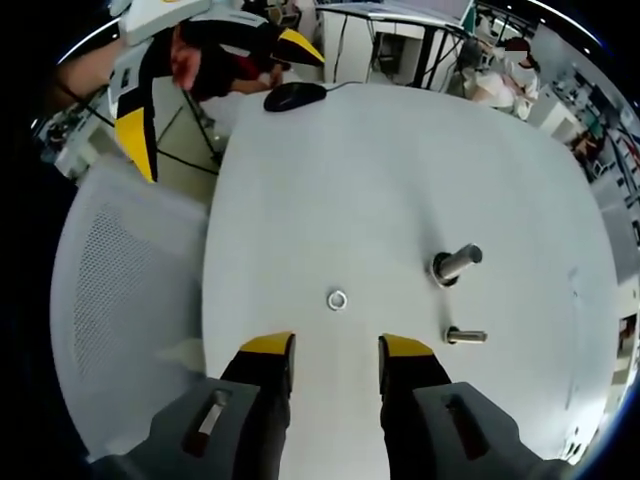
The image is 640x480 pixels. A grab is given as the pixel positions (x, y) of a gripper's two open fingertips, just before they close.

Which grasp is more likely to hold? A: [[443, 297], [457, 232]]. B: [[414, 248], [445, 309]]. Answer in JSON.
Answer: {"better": "A", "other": "misses"}

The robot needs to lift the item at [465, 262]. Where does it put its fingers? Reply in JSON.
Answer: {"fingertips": [[444, 238], [468, 289]]}

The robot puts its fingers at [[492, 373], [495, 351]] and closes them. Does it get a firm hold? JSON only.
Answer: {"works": false, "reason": "misses"}

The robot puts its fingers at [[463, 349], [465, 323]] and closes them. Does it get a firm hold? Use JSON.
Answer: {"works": true}

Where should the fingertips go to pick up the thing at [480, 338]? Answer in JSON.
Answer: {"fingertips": [[463, 358], [464, 314]]}

